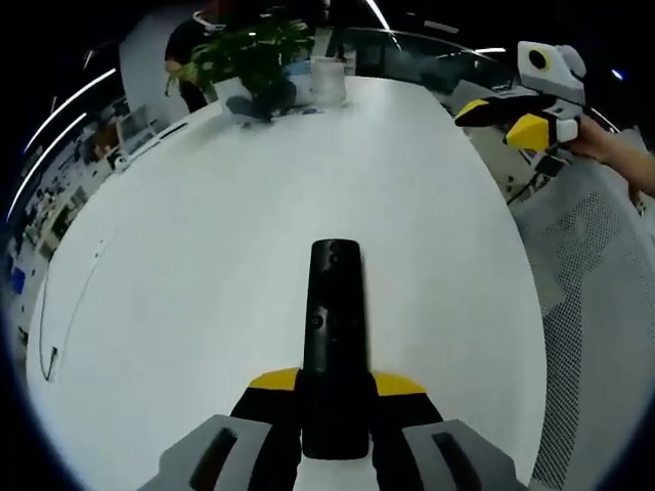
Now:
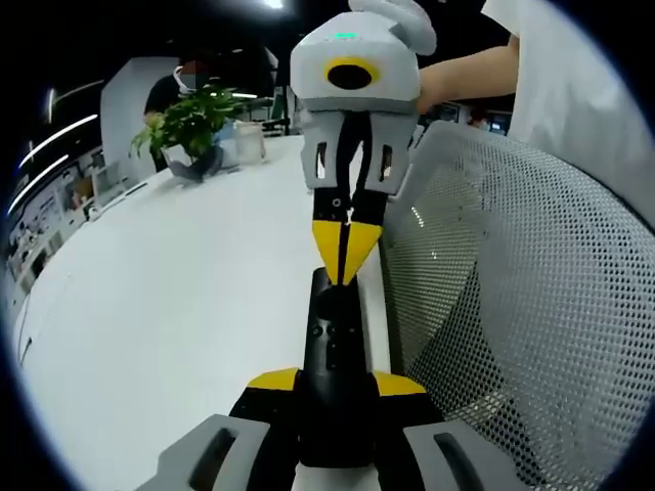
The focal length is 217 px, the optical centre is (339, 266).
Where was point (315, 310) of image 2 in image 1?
moved
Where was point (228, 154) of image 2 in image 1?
[302, 92]
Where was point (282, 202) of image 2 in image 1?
[412, 171]
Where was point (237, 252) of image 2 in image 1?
[398, 249]
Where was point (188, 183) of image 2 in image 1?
[251, 122]
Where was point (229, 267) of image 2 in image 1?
[399, 276]
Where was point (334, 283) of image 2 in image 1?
moved
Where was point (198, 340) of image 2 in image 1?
hidden
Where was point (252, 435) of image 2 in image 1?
on the gripper
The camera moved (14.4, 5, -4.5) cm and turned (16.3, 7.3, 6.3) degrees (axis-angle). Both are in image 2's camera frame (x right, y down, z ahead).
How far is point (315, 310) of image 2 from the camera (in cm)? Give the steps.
Match in image 1: it moved, so can't triangulate
Estimated depth ≈ 15.2 cm
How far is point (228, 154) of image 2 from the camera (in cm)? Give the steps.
Match in image 1: (302, 92)
Lens distortion: too large to triangulate
Estimated depth ≈ 53.2 cm
